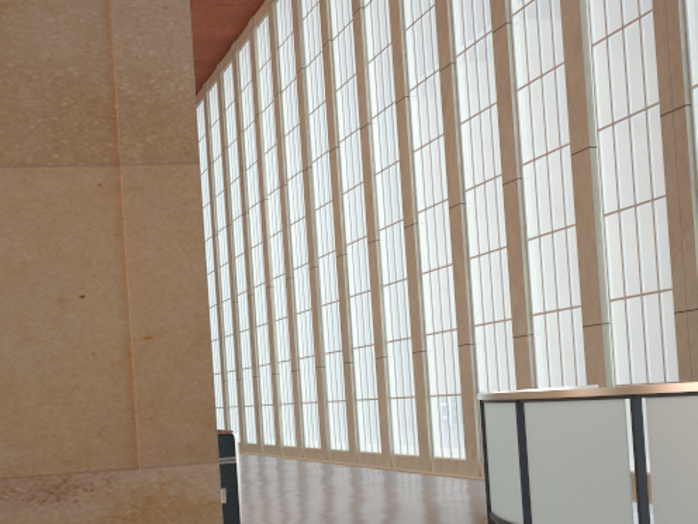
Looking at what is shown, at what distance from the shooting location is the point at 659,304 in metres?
23.0

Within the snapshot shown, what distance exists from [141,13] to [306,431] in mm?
38317

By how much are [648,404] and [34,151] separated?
20.9 ft

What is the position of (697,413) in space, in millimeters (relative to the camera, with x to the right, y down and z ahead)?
(3145, 1371, 11296)

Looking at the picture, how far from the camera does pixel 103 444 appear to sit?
828cm

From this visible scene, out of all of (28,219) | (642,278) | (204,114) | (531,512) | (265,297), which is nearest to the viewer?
(28,219)

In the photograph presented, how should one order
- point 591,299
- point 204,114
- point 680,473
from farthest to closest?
point 204,114 > point 591,299 > point 680,473

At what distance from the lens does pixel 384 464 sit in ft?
122

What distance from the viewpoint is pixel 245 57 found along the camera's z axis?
53.2m

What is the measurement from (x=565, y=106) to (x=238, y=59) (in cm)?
2981

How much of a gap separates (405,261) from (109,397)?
90.0 feet

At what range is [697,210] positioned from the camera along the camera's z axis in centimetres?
2176

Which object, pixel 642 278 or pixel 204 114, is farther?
pixel 204 114

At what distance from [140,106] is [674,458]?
6.04 metres

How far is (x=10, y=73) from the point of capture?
8407mm

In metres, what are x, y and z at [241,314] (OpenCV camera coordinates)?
(-4.83, 2.38, 55.77)

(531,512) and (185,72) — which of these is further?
(531,512)

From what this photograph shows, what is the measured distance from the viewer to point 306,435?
151 feet

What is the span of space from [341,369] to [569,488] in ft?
94.2

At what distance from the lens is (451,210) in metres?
31.9

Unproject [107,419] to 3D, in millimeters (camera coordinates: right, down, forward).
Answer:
(-1631, 1058, 8307)

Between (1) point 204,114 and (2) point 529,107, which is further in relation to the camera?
(1) point 204,114

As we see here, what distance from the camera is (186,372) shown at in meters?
8.48
